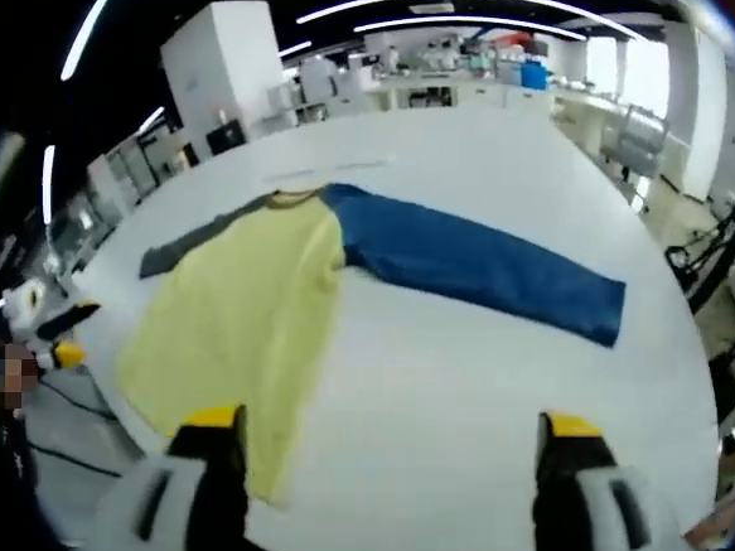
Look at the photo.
- closest to cam between the surface at (x=565, y=383) and the blue sleeve at (x=475, y=266)? Answer in a sentence.
- Pretty sure it's the surface at (x=565, y=383).
- closest to cam between the surface at (x=430, y=290) and the surface at (x=212, y=298)? Answer in a sentence.
- Pretty sure it's the surface at (x=430, y=290).
- closest to cam between the surface at (x=523, y=446) and the surface at (x=243, y=112)? Answer in a sentence.
- Pretty sure it's the surface at (x=523, y=446).
